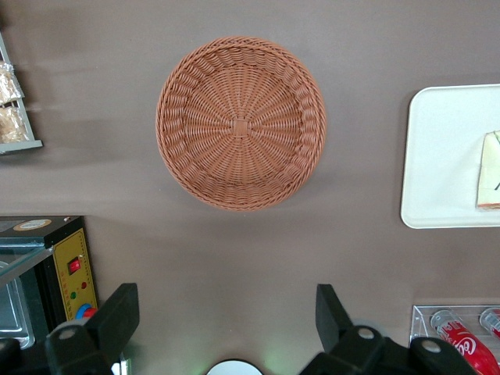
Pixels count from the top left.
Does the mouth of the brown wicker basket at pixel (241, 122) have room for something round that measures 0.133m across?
Yes
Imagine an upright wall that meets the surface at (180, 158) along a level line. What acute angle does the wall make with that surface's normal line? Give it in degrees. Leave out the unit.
57
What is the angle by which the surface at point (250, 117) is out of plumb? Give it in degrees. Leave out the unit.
88
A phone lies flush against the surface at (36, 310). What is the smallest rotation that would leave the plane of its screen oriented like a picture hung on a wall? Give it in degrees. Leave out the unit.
79
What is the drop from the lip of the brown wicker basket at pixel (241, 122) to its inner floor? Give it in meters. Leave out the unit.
0.043
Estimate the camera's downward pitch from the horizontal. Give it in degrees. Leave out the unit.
75
